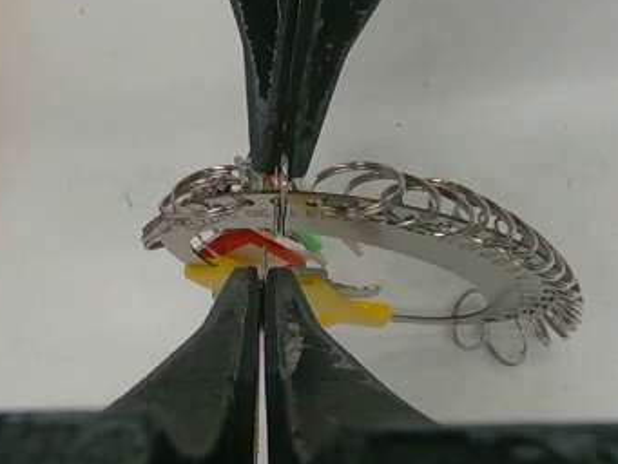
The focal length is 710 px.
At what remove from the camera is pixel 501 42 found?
287 millimetres

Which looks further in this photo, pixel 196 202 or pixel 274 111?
pixel 196 202

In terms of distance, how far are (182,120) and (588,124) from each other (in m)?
0.18

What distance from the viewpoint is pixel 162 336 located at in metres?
0.32

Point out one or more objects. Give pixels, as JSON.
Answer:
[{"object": "yellow tag", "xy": [339, 301]}]

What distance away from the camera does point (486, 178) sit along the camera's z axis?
276 mm

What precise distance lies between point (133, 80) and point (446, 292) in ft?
0.64

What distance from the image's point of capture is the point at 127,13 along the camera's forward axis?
1.219 ft

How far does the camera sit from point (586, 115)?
0.877 ft

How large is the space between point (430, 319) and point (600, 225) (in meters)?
0.07

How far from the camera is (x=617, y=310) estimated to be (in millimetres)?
249

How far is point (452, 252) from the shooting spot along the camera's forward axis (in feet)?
0.57

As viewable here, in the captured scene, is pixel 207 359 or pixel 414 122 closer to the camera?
pixel 207 359

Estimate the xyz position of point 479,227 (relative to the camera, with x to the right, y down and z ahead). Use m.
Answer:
(0.040, -0.001, 0.169)

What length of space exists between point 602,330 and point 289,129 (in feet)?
0.53

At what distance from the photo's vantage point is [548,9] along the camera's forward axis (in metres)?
0.28

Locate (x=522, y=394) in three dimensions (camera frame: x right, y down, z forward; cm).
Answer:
(7.4, 5.6, 25.4)

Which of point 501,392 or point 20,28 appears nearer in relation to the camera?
point 501,392
